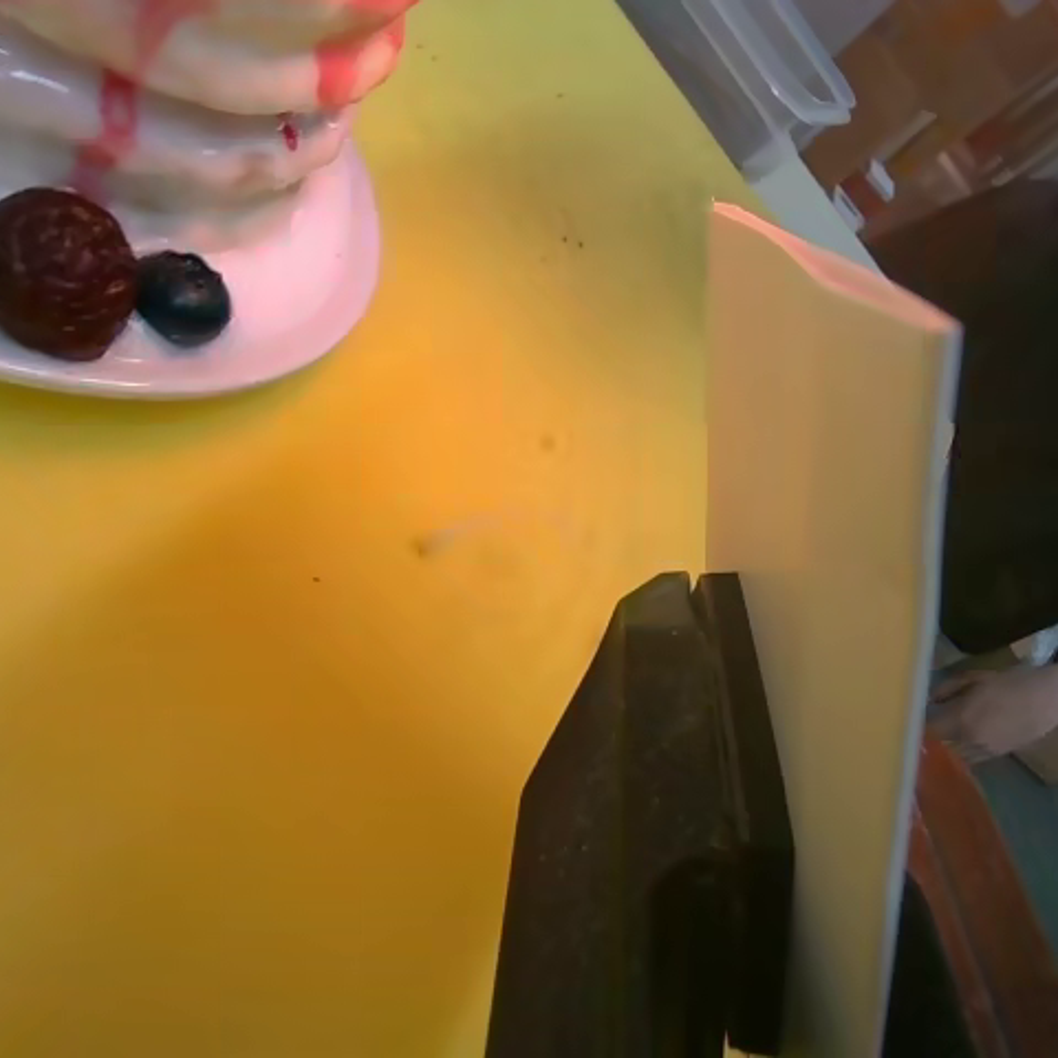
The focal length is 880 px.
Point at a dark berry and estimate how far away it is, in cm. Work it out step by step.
Position in the image: (186, 303)
Edges: (184, 254), (184, 347)
Size in the image = 347 - 254 = 93 px
Actual size ~ 1.2 cm
Distance = focal length * actual size / size in the image = 880 * 1.2 / 93 = 11.4 cm
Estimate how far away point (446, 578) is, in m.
0.15
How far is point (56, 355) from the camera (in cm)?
10.3
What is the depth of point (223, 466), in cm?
12.6
